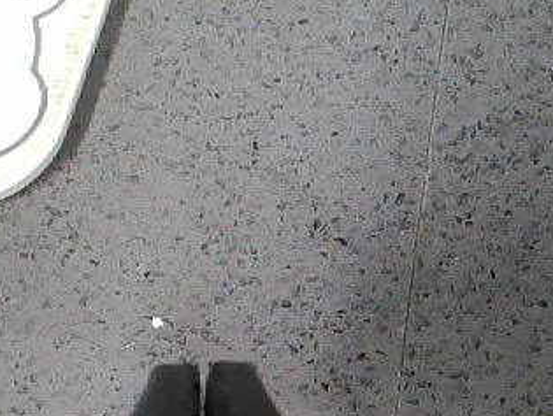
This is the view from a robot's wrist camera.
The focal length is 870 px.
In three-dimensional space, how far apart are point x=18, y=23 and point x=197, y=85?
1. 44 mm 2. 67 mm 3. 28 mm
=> 2
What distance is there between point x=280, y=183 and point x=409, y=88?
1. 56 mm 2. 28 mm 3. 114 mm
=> 1
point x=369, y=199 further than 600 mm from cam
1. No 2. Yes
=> 1
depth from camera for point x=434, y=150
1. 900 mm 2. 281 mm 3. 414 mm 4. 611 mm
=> 2
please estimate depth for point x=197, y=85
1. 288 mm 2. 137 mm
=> 1
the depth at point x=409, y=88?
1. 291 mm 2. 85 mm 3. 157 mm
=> 1
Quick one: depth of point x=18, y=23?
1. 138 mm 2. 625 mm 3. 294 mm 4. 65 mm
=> 3
